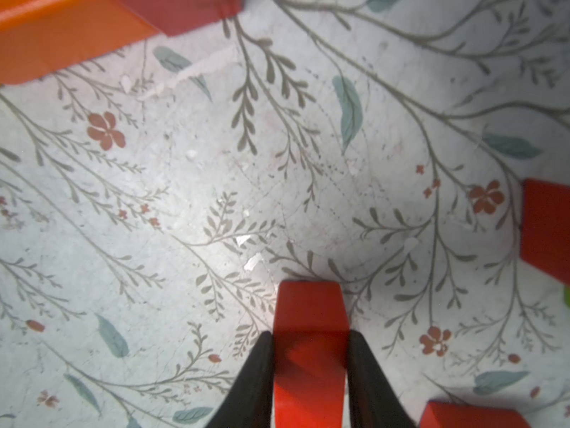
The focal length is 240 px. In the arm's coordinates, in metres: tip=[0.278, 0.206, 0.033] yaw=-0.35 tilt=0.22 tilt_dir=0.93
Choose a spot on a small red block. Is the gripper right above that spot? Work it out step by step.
Small red block: at (310, 314)
Spot straight below the gripper: (314, 346)
Offset right in the image ~ -0.002 m
Offset up in the image ~ 0.014 m
Image right, in the arm's axes = (cos(yaw), sin(yaw)) = (cos(-0.35), sin(-0.35)) = (0.939, -0.343)
Image up, in the arm's axes = (-sin(yaw), cos(yaw)) = (0.343, 0.939)
Move = offset right * image right + offset up * image up = -0.002 * (0.939, -0.343) + 0.014 * (0.343, 0.939) = (0.003, 0.014) m
Target = tip + move = (0.278, 0.206) + (0.003, 0.014) = (0.281, 0.220) m
Distance to move = sqrt(0.003**2 + 0.014**2) = 0.014 m
Lined up (within 0.02 m)? 0.014 < 0.02, so yes
